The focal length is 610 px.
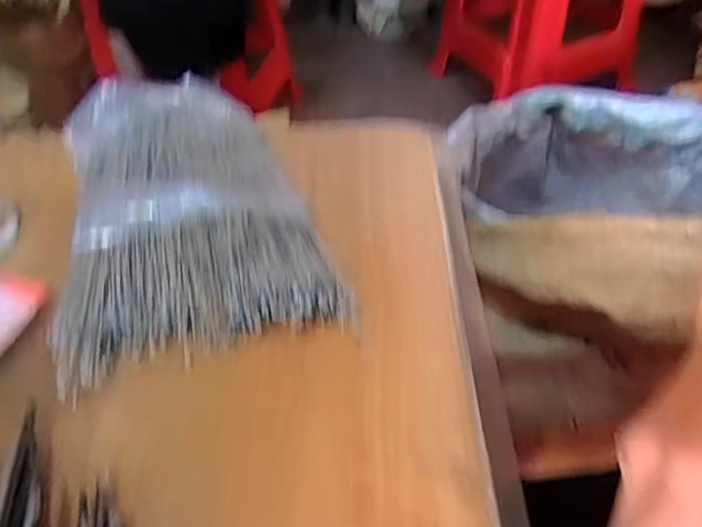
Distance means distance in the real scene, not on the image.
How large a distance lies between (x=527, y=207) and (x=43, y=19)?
1.357m

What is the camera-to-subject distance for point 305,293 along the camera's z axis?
12.95 inches

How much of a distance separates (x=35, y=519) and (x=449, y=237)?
0.253 metres

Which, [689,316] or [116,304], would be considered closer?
[116,304]

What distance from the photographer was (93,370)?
0.298 m

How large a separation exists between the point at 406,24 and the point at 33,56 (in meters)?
1.168

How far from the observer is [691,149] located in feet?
2.016

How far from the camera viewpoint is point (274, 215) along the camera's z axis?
1.172 ft

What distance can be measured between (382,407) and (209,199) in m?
0.152

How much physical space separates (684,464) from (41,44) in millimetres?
1720

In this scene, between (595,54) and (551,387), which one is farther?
(595,54)

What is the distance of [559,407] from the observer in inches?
22.94

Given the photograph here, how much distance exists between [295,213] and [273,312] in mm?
70

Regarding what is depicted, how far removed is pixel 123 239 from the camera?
0.340 m

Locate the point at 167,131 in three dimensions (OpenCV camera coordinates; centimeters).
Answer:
(-12.0, -8.7, 39.9)

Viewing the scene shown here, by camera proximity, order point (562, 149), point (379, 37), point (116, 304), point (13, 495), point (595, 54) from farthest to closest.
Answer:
point (379, 37), point (595, 54), point (562, 149), point (116, 304), point (13, 495)

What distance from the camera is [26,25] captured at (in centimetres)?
152.3

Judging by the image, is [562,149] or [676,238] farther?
[562,149]

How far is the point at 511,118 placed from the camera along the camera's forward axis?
0.691 meters

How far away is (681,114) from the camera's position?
0.598 m

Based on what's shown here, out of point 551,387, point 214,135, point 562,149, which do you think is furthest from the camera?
point 562,149

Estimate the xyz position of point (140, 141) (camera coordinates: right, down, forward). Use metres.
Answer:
(-0.134, -0.077, 0.387)

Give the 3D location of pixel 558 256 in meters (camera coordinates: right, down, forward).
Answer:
(0.149, -0.005, 0.444)
